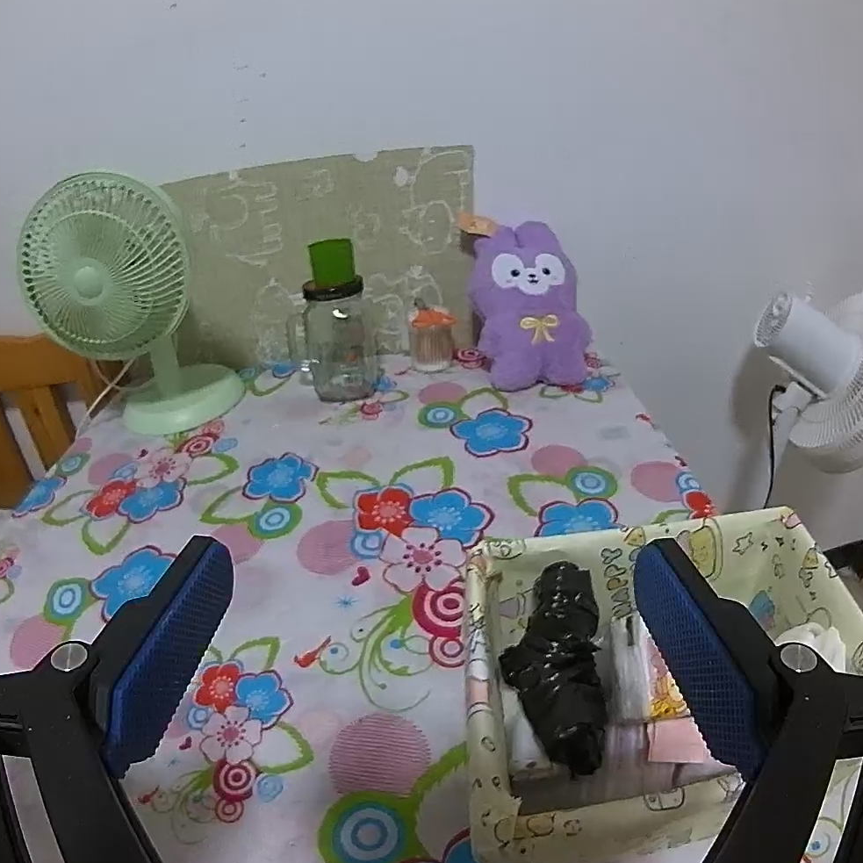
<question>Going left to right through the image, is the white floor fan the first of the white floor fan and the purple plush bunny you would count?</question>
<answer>no</answer>
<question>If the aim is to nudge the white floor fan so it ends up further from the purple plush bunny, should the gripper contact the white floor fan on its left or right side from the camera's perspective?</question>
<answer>left</answer>
